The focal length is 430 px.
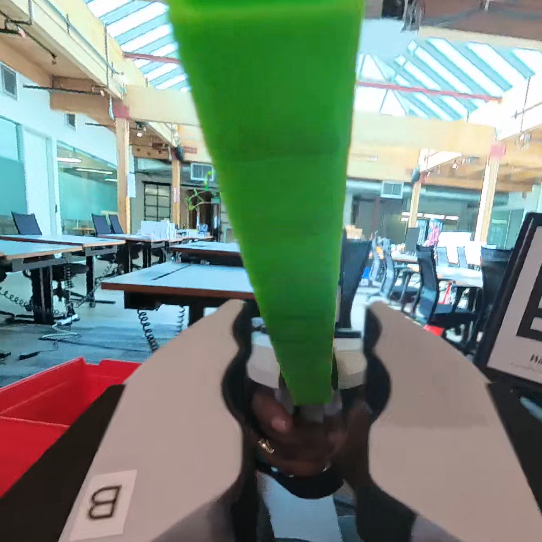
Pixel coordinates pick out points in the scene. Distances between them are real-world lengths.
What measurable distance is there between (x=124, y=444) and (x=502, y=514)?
65mm

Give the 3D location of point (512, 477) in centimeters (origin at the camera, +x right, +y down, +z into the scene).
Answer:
(4.0, 3.5, 6.3)

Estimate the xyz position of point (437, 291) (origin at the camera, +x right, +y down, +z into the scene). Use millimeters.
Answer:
(1377, 217, 3397)

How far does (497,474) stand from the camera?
0.211ft

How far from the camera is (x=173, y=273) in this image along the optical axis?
2314mm

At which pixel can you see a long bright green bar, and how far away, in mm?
(268, 101), 57 mm

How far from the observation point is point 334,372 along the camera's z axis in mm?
186

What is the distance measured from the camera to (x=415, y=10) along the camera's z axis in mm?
3530

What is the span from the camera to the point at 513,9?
4112 millimetres

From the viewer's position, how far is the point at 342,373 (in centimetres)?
18.3

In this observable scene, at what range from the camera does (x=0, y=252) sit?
9.744ft

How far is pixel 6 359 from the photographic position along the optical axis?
10.317ft
